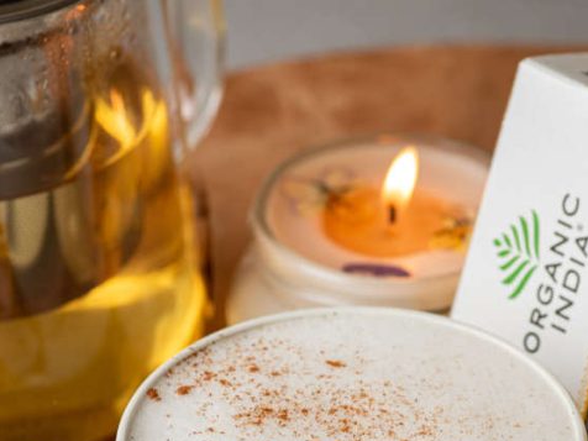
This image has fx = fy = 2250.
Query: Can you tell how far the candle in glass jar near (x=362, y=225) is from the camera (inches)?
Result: 23.7 inches
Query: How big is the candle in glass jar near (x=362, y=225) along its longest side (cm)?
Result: 7.0 centimeters
